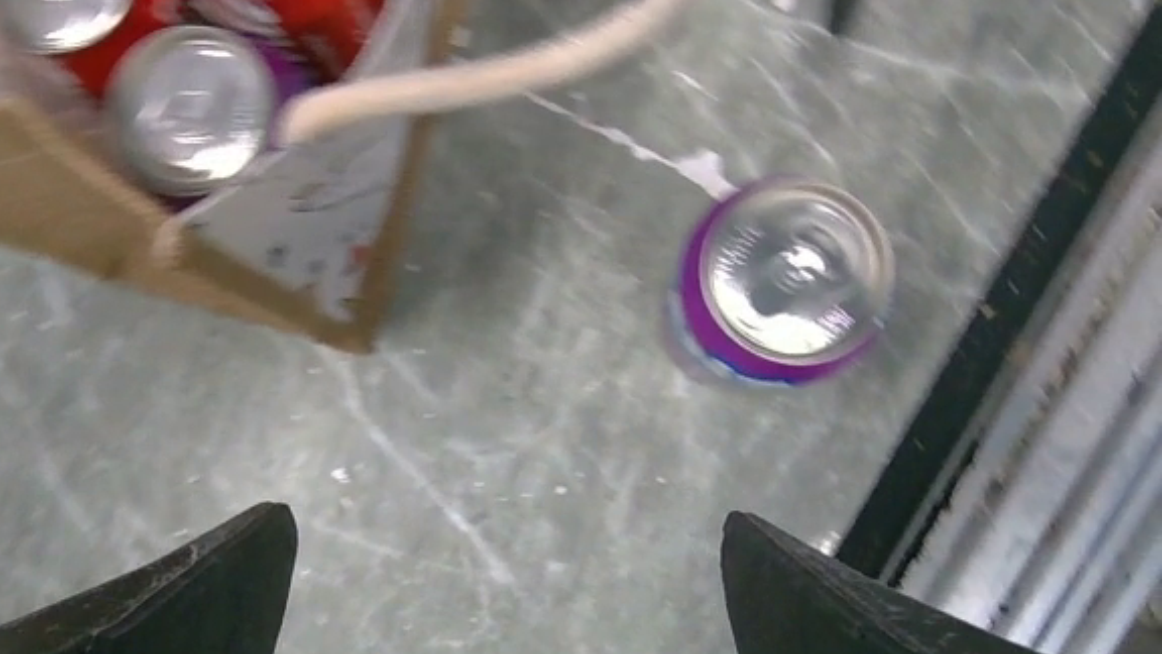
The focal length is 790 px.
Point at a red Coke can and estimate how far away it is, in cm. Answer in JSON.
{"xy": [75, 3], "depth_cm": 25.3}
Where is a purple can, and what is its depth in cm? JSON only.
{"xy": [783, 289], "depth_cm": 23.2}
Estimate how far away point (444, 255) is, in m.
0.358
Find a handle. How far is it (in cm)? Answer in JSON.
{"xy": [563, 57], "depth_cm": 19.2}
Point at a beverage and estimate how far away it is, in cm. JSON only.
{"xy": [190, 103], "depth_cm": 24.9}
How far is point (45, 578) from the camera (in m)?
0.383
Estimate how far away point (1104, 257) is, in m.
0.328
